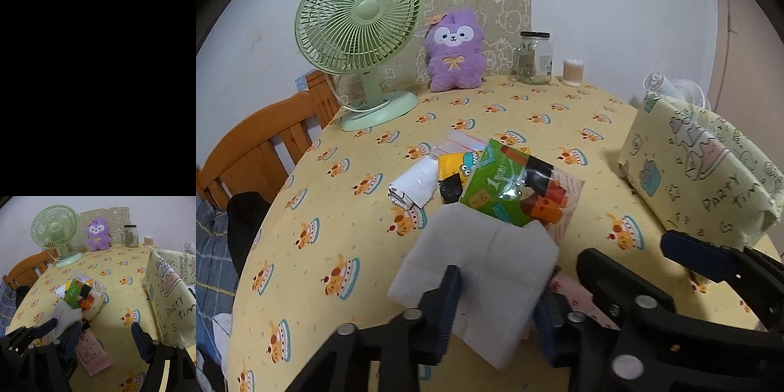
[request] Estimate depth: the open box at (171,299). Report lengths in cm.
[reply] 7.9 cm
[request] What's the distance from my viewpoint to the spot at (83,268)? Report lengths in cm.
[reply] 36.5 cm
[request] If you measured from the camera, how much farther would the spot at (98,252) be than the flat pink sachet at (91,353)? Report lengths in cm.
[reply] 36.4 cm
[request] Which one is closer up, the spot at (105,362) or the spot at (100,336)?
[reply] the spot at (105,362)
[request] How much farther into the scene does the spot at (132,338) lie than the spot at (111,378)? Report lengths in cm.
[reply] 4.0 cm
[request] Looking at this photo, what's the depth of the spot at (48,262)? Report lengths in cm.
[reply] 67.7 cm
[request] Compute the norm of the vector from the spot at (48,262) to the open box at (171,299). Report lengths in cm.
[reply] 83.0 cm
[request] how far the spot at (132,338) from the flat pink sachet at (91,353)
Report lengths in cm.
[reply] 6.9 cm
